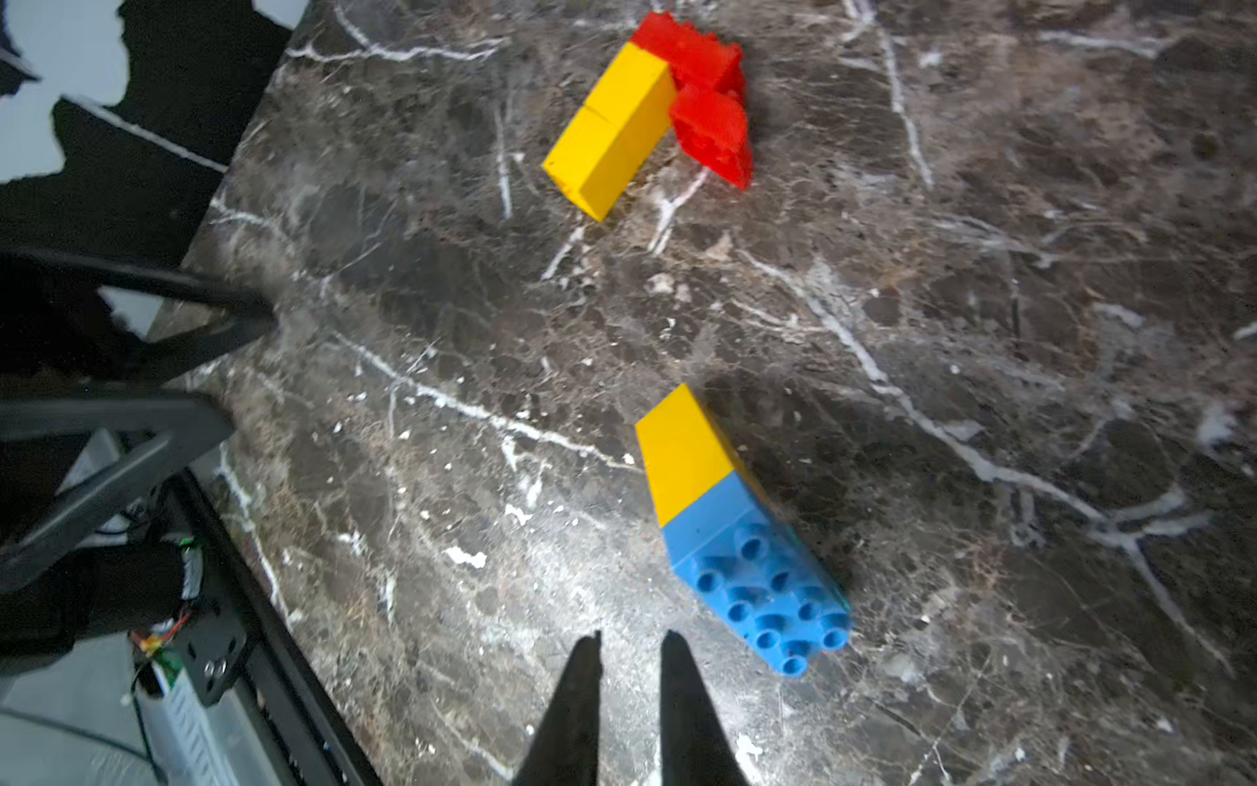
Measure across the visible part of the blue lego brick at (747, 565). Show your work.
Actual size ≈ 6.2 cm
Edge pixels: (690, 505), (825, 648)
Size in pixels = √((825 − 690)² + (648 − 505)²) = 197 px
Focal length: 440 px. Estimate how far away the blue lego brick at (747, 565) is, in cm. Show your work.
Depth = focal length × actual size / size in pixels = 440 × 6.2 / 197 = 13.8 cm
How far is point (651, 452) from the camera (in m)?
0.19
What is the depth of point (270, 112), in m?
0.43
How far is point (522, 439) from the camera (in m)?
0.27
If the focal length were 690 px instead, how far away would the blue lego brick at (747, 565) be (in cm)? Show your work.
Depth = focal length × actual size / size in pixels = 690 × 6.2 / 197 = 21.7 cm
